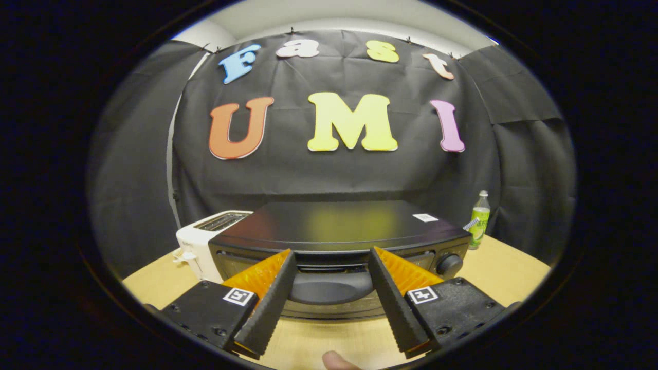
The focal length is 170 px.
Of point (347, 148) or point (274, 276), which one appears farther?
point (347, 148)

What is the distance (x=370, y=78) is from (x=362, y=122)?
0.319 m

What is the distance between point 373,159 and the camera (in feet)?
1.939

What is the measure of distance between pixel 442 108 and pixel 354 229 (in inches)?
32.16

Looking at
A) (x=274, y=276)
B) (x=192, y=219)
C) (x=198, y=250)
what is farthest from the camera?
(x=192, y=219)

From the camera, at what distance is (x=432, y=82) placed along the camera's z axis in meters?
0.605

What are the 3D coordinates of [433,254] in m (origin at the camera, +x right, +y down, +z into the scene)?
(0.115, 0.082, 0.156)

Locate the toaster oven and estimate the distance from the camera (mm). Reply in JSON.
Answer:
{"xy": [336, 241], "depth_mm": 173}

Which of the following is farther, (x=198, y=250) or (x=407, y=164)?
(x=407, y=164)

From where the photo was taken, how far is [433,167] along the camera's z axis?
23.42 inches

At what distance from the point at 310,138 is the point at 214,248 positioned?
53.2 cm

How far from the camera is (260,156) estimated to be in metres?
0.568

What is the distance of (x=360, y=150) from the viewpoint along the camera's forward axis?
0.592 m

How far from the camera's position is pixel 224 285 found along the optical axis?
0.218 feet

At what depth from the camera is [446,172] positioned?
60.9 centimetres

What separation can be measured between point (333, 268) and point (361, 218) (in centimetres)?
11.2

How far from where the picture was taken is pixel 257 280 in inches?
3.52

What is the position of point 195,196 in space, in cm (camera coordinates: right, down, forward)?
(-60.4, 2.3, 55.6)
